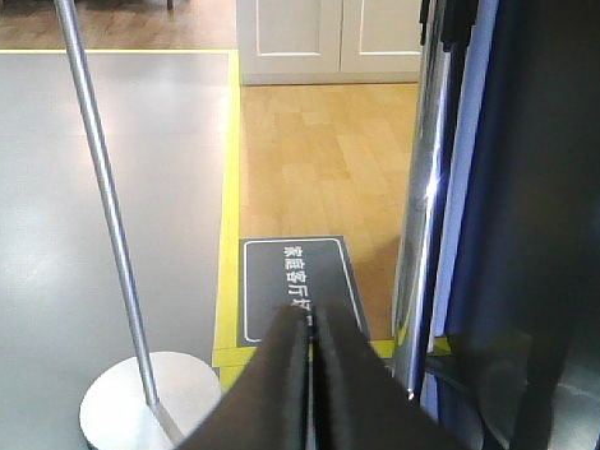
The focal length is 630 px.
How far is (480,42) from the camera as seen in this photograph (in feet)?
3.47

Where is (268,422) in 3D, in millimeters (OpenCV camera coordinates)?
(-4, 24, 78)

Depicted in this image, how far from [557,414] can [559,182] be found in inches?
13.21

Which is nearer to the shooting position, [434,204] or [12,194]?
[434,204]

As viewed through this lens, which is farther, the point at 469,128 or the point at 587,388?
the point at 469,128

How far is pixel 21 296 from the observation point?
61.92 inches

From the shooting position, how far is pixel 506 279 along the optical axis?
1079 mm

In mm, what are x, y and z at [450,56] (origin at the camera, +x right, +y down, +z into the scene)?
(199, -224, 825)

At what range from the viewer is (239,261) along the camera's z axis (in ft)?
5.62

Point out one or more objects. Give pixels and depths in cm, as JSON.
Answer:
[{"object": "fridge", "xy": [578, 189], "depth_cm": 82.1}, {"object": "floor sign", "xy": [298, 291], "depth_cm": 160.7}]

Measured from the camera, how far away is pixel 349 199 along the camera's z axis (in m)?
2.02

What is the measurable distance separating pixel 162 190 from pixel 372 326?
89.9 cm

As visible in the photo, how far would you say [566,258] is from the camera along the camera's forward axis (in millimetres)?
868

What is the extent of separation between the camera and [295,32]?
2.84 m

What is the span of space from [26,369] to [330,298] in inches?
27.42

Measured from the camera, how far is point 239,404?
3.27 inches

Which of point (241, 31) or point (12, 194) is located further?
point (241, 31)

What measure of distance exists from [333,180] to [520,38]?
119.2cm
